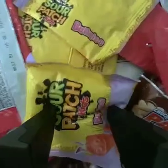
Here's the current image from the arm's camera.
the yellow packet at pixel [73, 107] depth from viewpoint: 0.100 m
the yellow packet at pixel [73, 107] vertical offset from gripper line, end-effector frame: 0.007 m up
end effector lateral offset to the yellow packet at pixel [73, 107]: 0.006 m to the left
